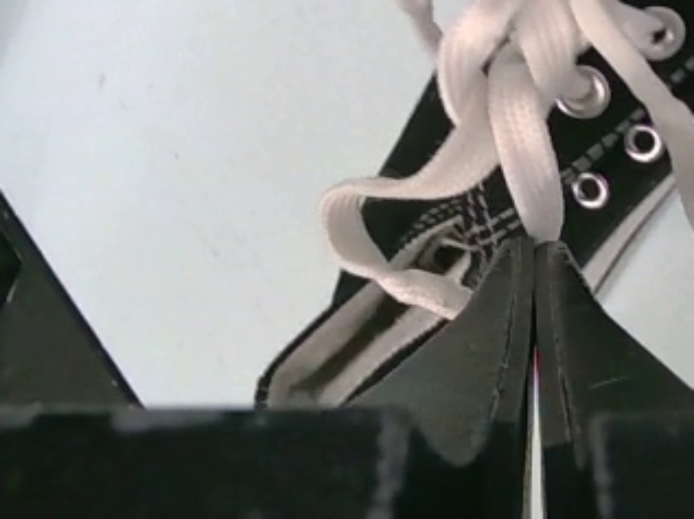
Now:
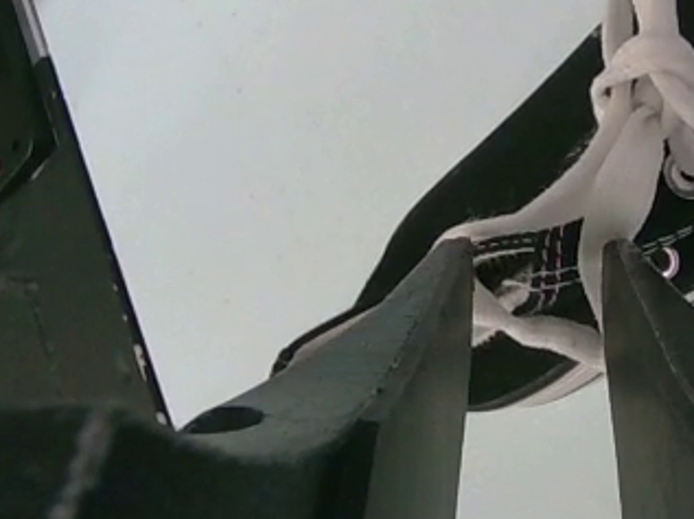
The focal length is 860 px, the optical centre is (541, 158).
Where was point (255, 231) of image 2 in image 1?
[228, 286]
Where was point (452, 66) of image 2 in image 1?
[364, 72]
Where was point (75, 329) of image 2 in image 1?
hidden
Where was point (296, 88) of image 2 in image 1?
[228, 138]
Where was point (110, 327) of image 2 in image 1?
hidden
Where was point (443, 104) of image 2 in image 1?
[366, 110]
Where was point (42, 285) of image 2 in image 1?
[46, 401]
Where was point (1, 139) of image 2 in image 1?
out of view
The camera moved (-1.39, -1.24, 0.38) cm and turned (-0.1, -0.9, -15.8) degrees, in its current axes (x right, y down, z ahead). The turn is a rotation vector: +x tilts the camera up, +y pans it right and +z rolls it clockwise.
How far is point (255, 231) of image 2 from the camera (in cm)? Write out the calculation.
Match in image 1: (228, 286)
Lens distortion: small
Corrected for the turn = (228, 286) rotated by (0.1, 0.9, 15.8) degrees = (220, 196)
Parallax in x = 220 - 255 = -35 px
Pixels from centre = 220 - 541 = -321 px
Depth = (focal length · move right - pixels from centre · move ahead) / parallax = (860 · (-1.39) - (-321) · 0.38) / (-35) = (-1195.4 - (-121.98)) / (-35) = -1073.42 / (-35) = 30.7 cm
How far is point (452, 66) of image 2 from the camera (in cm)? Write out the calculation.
Match in image 1: (364, 72)
Lens distortion: small
Corrected for the turn = (364, 72) rotated by (0.1, 0.9, 15.8) degrees = (408, 28)
Parallax in x = 408 - 452 = -44 px
Pixels from centre = 408 - 541 = -133 px
Depth = (focal length · move right - pixels from centre · move ahead) / parallax = (860 · (-1.39) - (-133) · 0.38) / (-44) = (-1195.4 - (-50.54)) / (-44) = -1144.86 / (-44) = 26.0 cm
